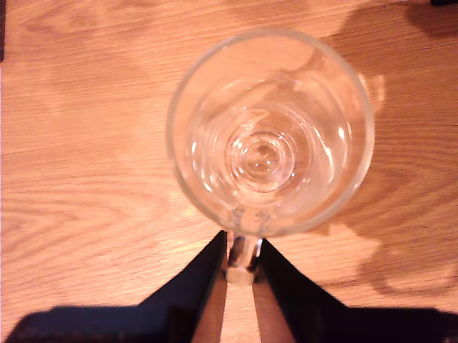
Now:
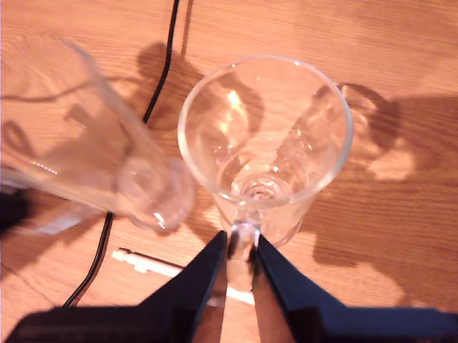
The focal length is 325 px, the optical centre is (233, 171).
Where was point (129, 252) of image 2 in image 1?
out of view
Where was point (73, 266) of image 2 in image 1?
out of view
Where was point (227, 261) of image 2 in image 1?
moved
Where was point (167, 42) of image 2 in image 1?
out of view
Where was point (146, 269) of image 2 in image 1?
out of view
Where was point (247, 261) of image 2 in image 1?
moved
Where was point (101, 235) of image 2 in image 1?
out of view
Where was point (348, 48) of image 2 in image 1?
[56, 120]
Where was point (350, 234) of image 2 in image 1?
hidden
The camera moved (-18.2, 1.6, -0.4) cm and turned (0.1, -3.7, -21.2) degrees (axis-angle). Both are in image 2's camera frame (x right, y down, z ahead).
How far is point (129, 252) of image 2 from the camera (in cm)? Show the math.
Same point in image 1: out of view, so can't triangulate
Estimated depth ≈ 26.7 cm
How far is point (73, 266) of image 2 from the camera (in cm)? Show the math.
Same point in image 1: out of view, so can't triangulate
Estimated depth ≈ 27.4 cm
